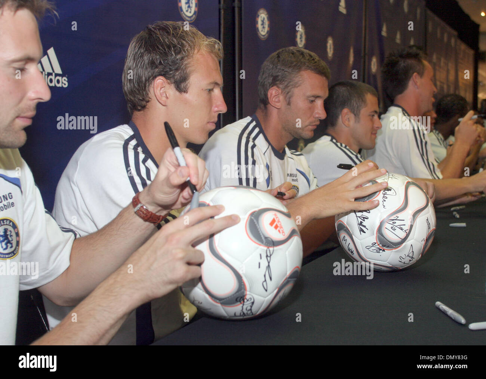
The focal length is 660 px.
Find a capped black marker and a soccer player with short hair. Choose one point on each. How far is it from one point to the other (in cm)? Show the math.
Capped black marker: at (178, 152), depth ~ 109.6 cm
Soccer player with short hair: at (140, 147), depth ~ 143.0 cm
Difference across the image ~ 11.8 cm
Depth difference = 143.0 - 109.6 = 33.4 cm
Total distance = sqrt(difference across the image**2 + depth difference**2) = sqrt(11.8**2 + 33.4**2) = 35.4 cm
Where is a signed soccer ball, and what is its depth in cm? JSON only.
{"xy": [247, 256], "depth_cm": 107.2}
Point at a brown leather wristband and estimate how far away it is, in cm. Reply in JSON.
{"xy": [145, 212], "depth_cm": 118.6}
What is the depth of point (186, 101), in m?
1.516
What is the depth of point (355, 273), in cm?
136.9
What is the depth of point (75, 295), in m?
1.264
